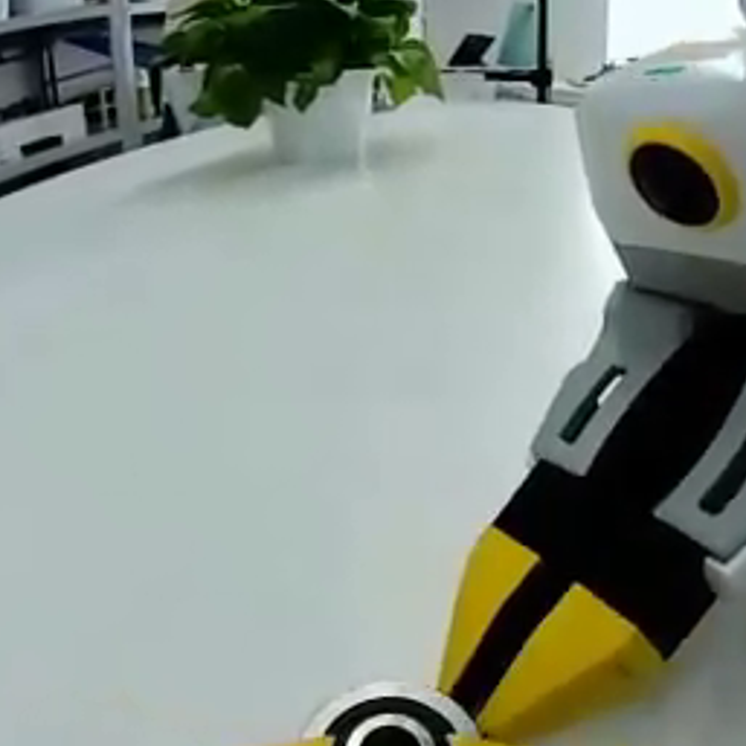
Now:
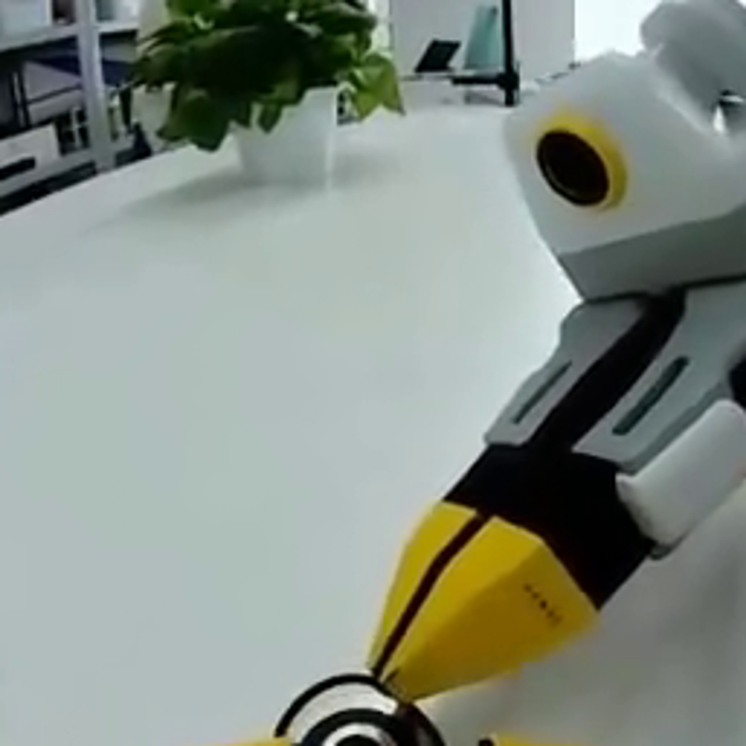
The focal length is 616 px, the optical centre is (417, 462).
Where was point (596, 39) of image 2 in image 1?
[627, 42]
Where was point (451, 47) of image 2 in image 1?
[485, 42]
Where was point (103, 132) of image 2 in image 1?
[131, 112]
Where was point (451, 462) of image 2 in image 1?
[502, 451]
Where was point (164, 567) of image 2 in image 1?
[191, 549]
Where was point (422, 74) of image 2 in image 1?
[455, 67]
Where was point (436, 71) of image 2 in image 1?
[469, 65]
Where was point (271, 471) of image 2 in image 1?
[310, 451]
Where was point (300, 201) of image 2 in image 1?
[335, 184]
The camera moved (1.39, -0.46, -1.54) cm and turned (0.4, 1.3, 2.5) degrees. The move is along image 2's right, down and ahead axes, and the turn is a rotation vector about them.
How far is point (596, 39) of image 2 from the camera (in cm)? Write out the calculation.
Match in image 1: (627, 42)
Lens distortion: too large to triangulate
Depth ≈ 403.4 cm
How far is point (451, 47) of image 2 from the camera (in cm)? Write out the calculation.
Match in image 1: (485, 42)
Lens distortion: too large to triangulate
Depth ≈ 182.9 cm
